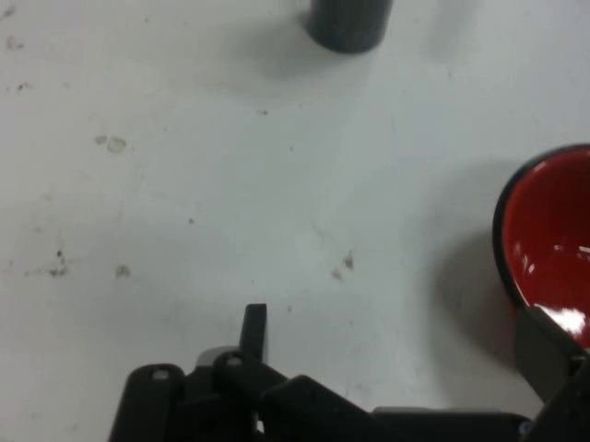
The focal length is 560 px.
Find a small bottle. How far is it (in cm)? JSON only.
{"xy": [351, 27], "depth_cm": 41.7}
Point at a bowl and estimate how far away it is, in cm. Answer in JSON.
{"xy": [541, 216], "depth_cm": 33.4}
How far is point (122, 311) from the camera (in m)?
0.310
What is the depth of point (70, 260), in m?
0.324
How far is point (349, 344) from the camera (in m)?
0.311
